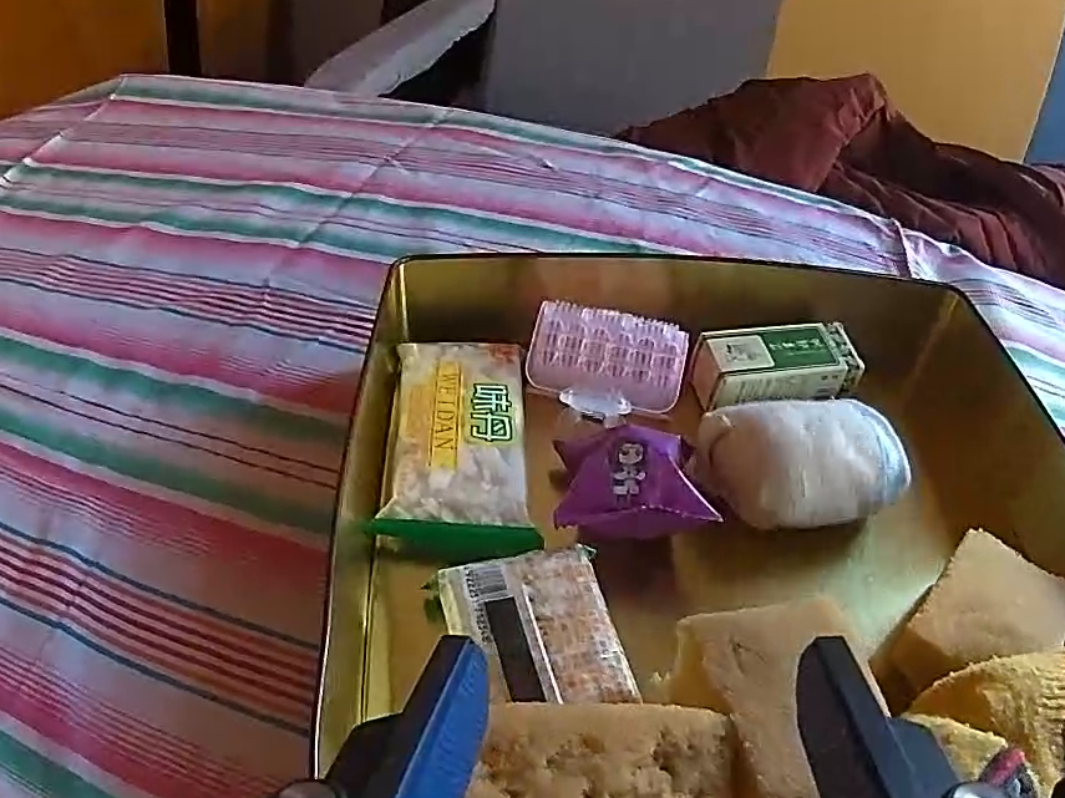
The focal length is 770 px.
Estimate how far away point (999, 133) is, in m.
0.898
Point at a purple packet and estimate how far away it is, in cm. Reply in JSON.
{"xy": [634, 479], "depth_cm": 26.7}
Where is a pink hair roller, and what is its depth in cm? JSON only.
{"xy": [612, 349], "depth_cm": 31.6}
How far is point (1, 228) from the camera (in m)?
0.375
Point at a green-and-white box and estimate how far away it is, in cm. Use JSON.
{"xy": [780, 361], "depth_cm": 32.7}
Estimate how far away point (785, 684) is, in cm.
19.4
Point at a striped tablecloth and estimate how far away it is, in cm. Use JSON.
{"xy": [36, 352], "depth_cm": 30.6}
